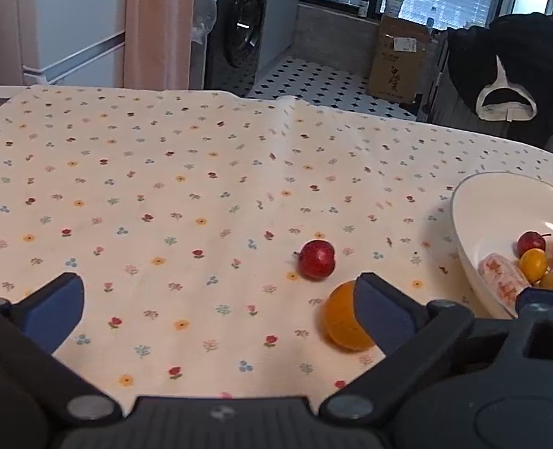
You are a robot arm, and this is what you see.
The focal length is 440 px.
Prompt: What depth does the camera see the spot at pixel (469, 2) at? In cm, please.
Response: 233.5cm.

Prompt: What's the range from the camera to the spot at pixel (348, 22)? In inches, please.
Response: 98.4in.

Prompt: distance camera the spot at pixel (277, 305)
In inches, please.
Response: 10.2in.

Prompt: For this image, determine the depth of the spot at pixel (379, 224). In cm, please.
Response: 32.4cm.

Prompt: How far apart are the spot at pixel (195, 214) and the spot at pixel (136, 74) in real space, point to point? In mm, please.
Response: 952mm.

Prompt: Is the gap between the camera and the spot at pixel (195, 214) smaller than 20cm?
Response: No.

